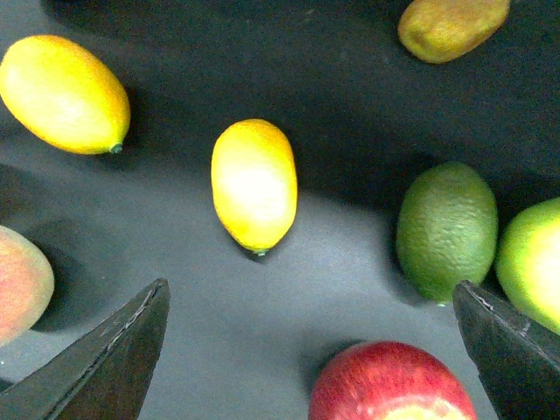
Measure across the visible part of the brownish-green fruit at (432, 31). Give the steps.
True size ≈ 6.4 cm
Endpoints: (397, 31), (494, 31)
Size in the image = 494 - 397 = 97 px
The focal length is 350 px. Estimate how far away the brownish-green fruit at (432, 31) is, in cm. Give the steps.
Distance from the camera = focal length × true size / size in the image = 350 × 6.4 / 97 = 23.1 cm
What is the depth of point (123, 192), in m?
0.253
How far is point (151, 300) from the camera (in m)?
0.087
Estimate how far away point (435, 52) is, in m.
0.243
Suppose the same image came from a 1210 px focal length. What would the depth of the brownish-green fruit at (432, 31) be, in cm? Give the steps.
Distance from the camera = focal length × true size / size in the image = 1210 × 6.4 / 97 = 79.8 cm
